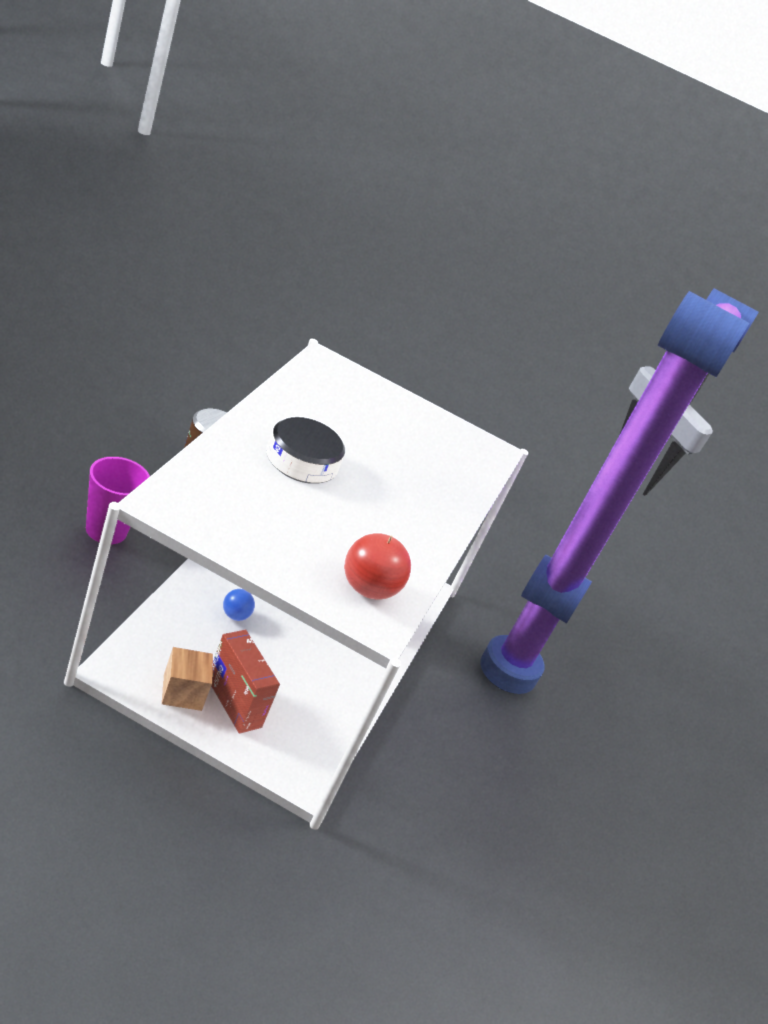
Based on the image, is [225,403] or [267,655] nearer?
[267,655]

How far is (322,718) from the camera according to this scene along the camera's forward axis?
4.378 ft

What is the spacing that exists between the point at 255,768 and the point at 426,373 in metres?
1.045

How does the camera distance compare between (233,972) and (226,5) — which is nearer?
(233,972)

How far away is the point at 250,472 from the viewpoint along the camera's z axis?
1.236 m

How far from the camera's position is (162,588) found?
1412 mm

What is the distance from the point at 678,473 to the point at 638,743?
2.530 feet

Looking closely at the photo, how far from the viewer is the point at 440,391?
6.812ft

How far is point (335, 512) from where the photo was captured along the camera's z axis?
1232 mm

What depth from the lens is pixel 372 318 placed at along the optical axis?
2.211 meters

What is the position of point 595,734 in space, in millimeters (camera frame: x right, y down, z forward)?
(279, 294, 1496)

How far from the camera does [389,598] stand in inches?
45.29

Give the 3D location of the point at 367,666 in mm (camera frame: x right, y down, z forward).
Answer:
(-21, 195, 1429)

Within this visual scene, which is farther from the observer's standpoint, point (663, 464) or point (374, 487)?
point (663, 464)

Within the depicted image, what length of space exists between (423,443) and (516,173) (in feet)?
6.692

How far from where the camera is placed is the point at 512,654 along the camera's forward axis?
1487 mm

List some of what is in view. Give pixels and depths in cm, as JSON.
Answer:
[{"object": "cup", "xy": [100, 497], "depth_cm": 140.7}, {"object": "cube", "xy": [187, 678], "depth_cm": 124.8}]

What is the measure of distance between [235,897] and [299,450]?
18.39 inches
